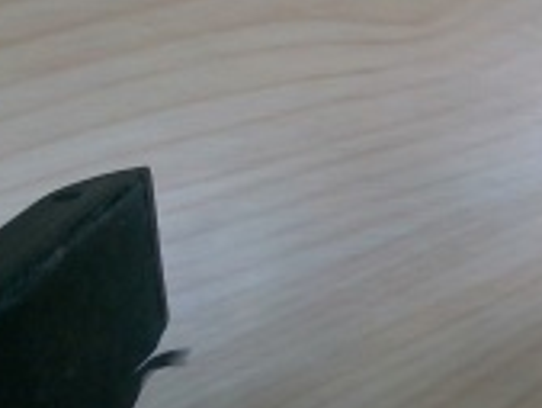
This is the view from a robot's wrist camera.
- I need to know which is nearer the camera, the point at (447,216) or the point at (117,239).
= point at (117,239)
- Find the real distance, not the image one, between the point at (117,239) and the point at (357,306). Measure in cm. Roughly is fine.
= 6
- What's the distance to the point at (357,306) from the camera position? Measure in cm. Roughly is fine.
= 13
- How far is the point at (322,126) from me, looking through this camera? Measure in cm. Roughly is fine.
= 15
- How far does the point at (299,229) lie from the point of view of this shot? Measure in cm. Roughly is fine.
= 14
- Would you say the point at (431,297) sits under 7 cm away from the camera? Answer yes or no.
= no
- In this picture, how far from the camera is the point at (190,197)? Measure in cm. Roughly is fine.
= 14
